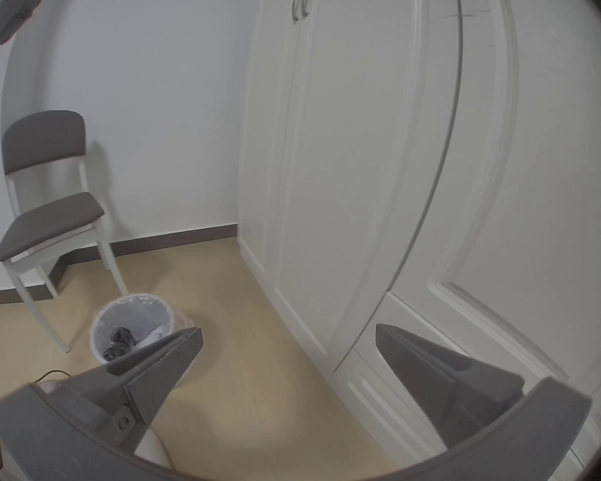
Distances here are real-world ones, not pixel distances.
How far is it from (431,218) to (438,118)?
132 mm

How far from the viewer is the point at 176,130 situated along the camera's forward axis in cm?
72.1

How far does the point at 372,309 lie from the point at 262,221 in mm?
489

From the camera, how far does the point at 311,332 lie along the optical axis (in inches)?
21.01

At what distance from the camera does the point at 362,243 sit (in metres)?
0.336

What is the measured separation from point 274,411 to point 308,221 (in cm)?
55.5

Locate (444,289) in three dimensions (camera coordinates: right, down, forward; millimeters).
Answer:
(205, 70, 229)

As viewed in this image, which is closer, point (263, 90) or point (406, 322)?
point (406, 322)

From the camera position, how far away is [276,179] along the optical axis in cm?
54.6

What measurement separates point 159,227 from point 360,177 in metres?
1.077

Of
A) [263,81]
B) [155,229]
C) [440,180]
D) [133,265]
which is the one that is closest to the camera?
[440,180]

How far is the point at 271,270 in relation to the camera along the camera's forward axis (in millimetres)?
694

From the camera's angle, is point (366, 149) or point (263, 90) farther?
point (263, 90)

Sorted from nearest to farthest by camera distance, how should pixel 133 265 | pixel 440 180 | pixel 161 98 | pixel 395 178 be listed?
pixel 440 180 < pixel 395 178 < pixel 161 98 < pixel 133 265

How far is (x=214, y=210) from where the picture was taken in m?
1.054

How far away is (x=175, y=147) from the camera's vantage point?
0.758 meters

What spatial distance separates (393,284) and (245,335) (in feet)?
1.888

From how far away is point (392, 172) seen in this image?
26.0 centimetres

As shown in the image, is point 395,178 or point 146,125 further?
point 146,125

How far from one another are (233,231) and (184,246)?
0.330 metres

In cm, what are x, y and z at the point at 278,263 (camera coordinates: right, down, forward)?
(-7.2, 7.9, 62.8)

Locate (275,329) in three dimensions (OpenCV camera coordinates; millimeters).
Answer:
(-93, 351, 696)

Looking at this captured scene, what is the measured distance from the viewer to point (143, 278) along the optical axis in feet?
2.423
